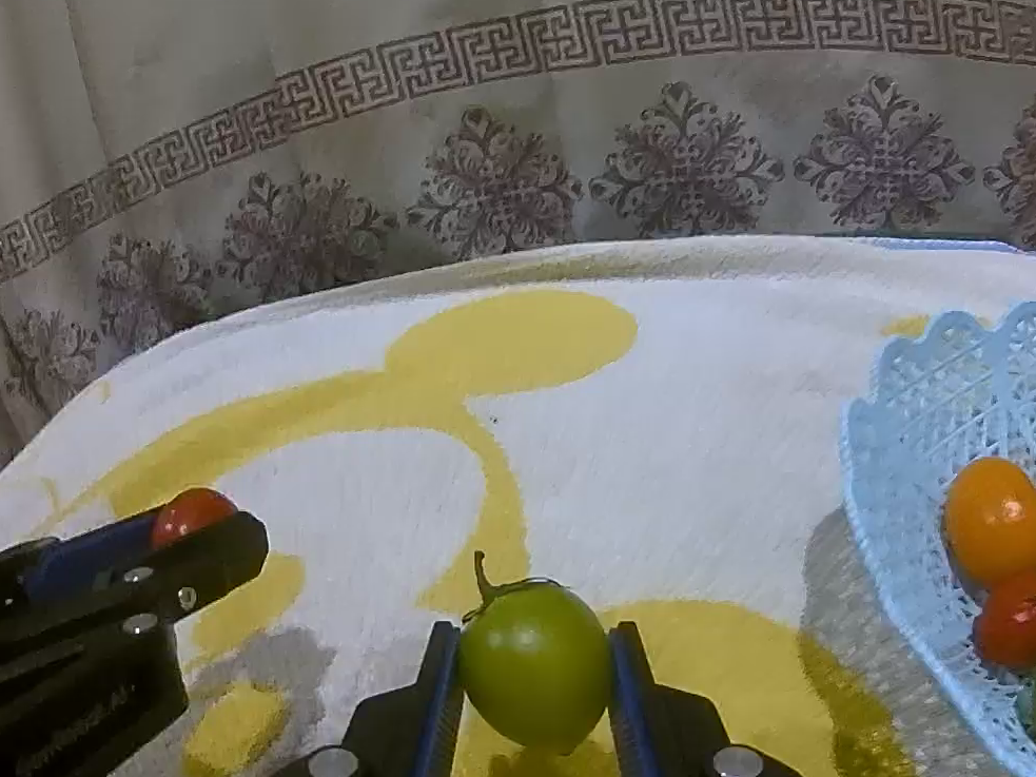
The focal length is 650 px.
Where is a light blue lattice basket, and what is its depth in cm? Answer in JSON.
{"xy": [1010, 380], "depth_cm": 19.2}
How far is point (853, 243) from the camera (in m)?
0.333
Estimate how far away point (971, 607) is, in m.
0.159
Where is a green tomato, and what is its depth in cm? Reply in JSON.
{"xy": [534, 673], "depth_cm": 10.5}
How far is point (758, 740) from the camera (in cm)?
15.7
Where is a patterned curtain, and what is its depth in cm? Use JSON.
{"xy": [642, 54], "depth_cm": 37.5}
